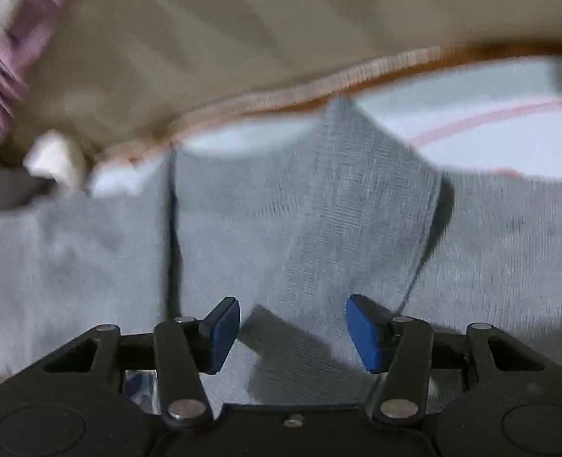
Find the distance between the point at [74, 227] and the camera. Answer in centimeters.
Depth: 33 cm.
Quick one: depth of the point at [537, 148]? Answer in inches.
About 6 in from the camera.
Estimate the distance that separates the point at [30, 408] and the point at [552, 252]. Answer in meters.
roughly 0.17 m
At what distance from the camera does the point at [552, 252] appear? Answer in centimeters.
It's roughly 12 cm from the lens.
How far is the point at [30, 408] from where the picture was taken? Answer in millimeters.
Roughly 44 mm from the viewpoint.
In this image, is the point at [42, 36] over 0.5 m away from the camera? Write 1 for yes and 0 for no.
0
